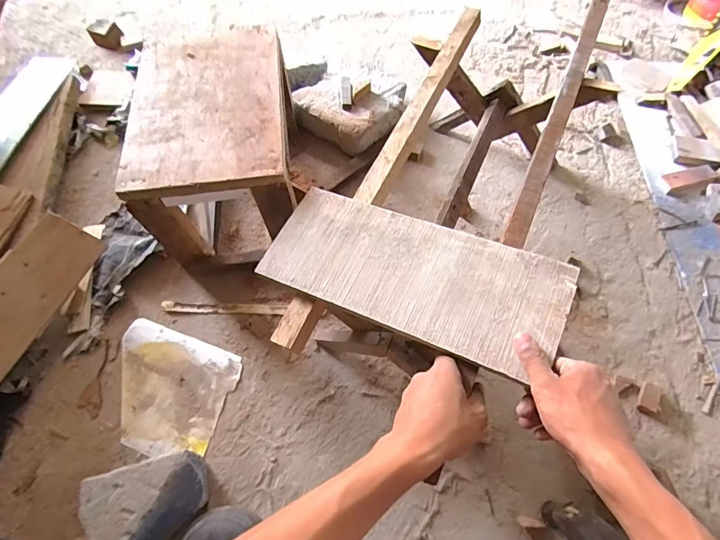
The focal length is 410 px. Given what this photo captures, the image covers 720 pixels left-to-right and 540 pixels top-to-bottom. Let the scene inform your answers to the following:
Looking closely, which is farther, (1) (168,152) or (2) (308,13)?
(2) (308,13)

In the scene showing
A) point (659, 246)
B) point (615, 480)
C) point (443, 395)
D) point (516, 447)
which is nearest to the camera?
point (615, 480)

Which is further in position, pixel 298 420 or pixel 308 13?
pixel 308 13

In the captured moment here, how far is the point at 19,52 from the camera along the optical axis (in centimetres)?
113.7

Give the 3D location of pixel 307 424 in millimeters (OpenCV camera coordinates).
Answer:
(-76, 226, 604)

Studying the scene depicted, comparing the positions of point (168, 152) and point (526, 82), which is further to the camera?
point (526, 82)

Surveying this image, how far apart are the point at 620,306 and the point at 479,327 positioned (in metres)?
0.387

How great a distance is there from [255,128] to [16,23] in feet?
3.645

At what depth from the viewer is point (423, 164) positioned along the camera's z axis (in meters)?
0.826

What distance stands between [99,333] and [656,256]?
95.3 cm

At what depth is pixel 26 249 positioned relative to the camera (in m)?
0.660

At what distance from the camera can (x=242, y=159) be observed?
566 millimetres

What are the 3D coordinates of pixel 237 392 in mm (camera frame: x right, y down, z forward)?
(-186, 186, 629)

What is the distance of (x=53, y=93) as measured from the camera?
35.93 inches

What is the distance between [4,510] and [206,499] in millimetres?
277

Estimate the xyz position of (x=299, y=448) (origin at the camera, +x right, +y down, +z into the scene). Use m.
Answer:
(-0.085, 0.254, 0.588)

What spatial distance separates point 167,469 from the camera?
51.0 cm

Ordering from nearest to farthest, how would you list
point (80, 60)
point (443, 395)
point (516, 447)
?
1. point (443, 395)
2. point (516, 447)
3. point (80, 60)

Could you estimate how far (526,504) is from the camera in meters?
0.542

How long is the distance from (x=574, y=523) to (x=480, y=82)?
2.839 ft

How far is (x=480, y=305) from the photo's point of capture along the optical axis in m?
0.443

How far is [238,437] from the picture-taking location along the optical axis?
598 mm

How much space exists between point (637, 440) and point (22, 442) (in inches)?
34.57
